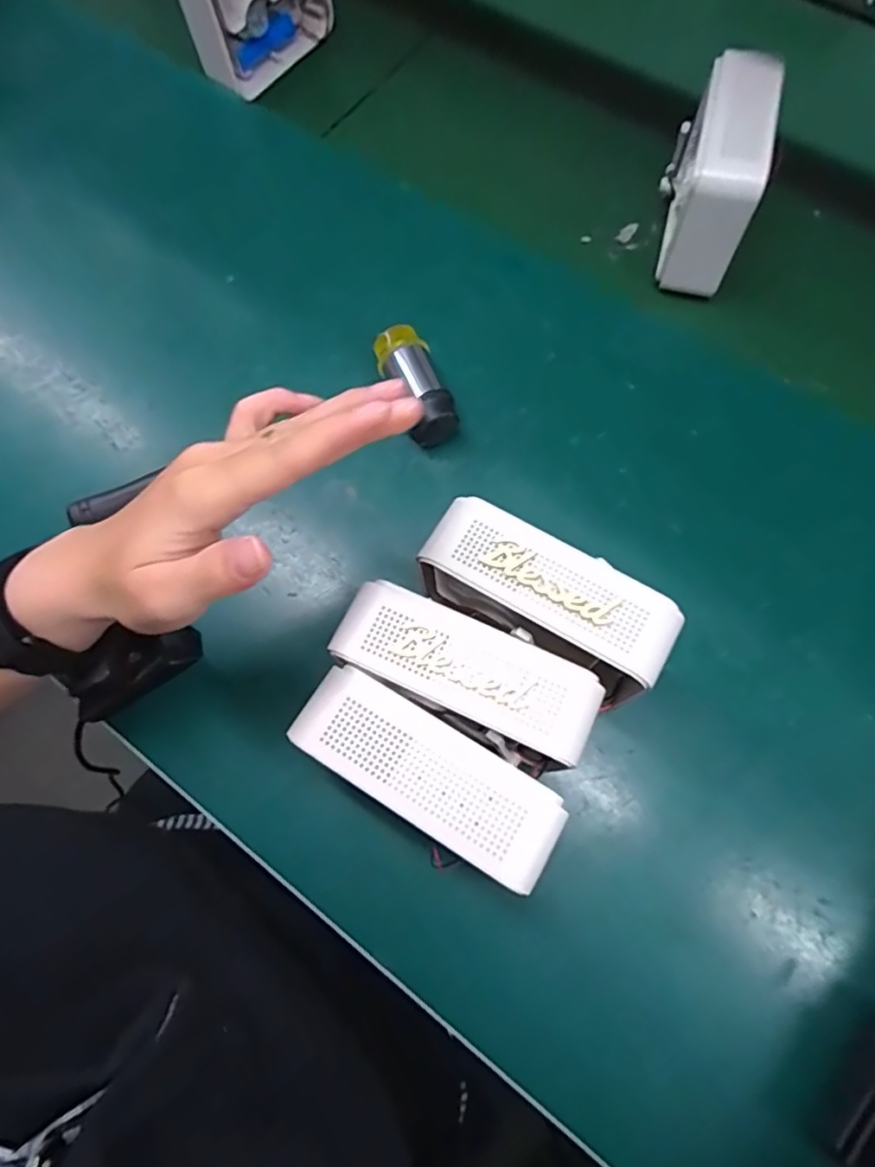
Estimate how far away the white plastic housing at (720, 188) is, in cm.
43.0
